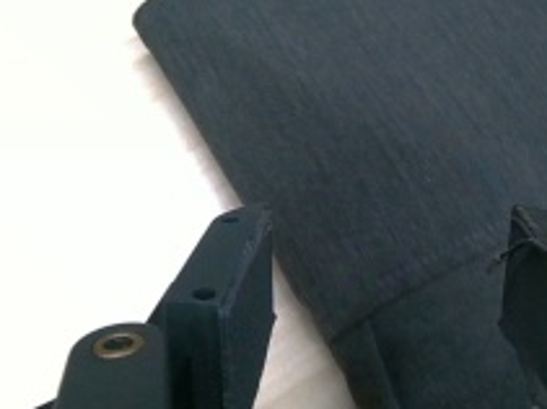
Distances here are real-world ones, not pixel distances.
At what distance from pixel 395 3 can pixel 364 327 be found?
125mm

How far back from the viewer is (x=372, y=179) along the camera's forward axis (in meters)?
0.178

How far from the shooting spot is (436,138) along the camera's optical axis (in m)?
0.185

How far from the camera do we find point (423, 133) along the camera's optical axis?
0.186m

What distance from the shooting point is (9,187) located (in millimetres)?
178

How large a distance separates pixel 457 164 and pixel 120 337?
0.136 metres

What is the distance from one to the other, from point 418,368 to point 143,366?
0.099 m

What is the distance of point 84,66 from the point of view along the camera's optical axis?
20.0 centimetres

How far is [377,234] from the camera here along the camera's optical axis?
0.557 feet

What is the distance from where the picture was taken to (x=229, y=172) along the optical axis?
17.9 cm

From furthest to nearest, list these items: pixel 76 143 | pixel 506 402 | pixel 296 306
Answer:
pixel 76 143
pixel 296 306
pixel 506 402

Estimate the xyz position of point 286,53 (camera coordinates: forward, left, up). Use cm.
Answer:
(19.7, -0.5, 5.2)

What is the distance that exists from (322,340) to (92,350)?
0.310ft

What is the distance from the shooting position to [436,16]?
21.0 cm

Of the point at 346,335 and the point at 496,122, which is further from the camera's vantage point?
the point at 496,122

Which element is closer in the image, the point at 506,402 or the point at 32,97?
the point at 506,402

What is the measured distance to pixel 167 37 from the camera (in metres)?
0.200

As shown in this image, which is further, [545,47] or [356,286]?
[545,47]

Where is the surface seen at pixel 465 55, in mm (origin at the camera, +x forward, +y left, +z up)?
(203, -71, 55)

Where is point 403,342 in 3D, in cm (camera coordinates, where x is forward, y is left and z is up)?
(15.3, -3.6, -3.9)

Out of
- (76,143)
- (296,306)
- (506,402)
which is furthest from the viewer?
(76,143)

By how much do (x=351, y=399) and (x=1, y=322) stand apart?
0.096m
